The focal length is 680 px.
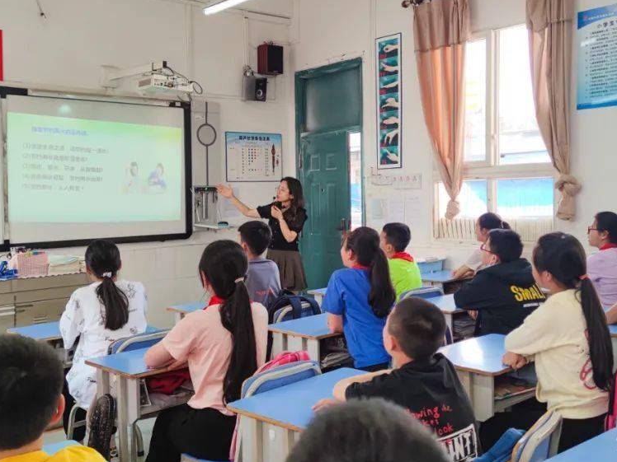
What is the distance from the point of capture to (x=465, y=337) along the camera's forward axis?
425 cm

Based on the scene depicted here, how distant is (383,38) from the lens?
6588 mm

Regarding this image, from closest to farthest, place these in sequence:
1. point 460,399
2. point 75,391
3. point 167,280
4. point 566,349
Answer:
point 460,399 → point 566,349 → point 75,391 → point 167,280

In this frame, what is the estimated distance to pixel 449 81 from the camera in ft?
19.5

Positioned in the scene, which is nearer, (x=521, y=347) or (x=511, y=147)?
(x=521, y=347)

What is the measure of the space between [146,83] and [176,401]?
12.0 feet

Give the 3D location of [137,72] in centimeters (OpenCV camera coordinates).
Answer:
(-148, -138, 593)

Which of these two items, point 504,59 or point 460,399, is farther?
point 504,59

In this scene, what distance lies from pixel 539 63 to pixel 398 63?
59.1 inches

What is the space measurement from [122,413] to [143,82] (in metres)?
3.73

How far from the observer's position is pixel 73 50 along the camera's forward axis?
5950mm

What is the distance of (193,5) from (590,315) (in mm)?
5424

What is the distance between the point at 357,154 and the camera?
699 cm

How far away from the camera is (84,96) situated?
5990 millimetres

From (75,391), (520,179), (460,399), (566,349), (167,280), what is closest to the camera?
(460,399)

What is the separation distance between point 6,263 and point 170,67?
8.49ft

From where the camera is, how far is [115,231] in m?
6.25

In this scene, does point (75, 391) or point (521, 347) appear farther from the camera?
point (75, 391)

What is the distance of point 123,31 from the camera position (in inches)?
247

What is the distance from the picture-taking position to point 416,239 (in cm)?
641

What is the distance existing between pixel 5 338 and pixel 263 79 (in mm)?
6177

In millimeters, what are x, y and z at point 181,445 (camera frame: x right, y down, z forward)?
(-486, 824, 2586)

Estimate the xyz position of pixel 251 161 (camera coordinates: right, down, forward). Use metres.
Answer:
(-0.60, -0.74, 7.30)
